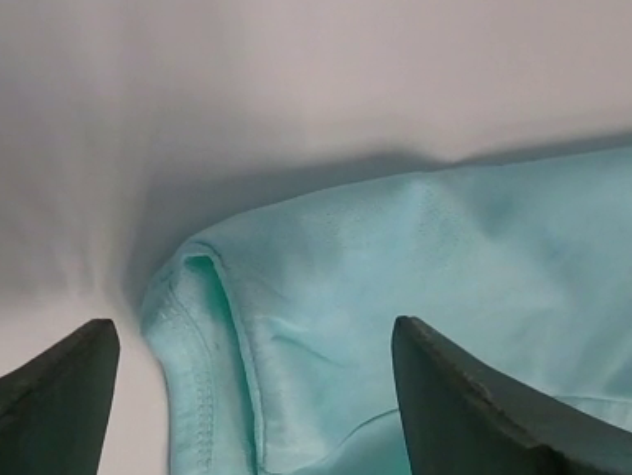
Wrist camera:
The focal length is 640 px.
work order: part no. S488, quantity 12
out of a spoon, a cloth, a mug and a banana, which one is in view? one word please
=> cloth
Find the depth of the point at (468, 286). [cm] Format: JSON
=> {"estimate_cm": 22.4}
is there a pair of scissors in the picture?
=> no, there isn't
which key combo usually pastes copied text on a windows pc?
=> ctrl + v
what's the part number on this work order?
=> it's S488
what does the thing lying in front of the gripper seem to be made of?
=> it looks like it's made of soft fabric.
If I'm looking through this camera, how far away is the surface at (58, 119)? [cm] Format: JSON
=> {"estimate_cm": 13.7}
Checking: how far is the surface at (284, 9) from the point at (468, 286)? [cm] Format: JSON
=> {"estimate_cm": 11.6}
